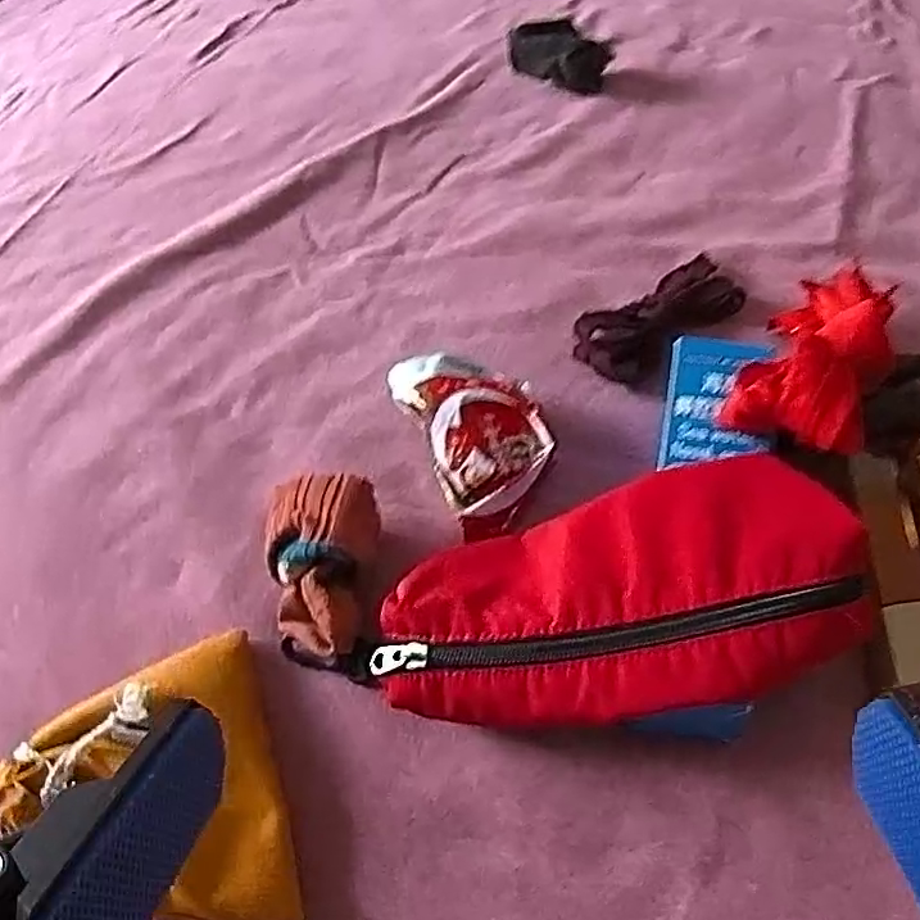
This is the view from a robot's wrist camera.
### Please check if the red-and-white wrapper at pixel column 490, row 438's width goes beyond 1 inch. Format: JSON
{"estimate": true}

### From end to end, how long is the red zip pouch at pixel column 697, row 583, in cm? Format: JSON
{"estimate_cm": 19.2}

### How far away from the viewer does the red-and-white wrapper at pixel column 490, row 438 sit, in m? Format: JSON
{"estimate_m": 0.356}

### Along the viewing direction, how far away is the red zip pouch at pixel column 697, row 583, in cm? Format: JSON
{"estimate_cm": 28.0}

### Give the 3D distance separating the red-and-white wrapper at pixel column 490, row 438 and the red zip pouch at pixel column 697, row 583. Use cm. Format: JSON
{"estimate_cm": 12.3}

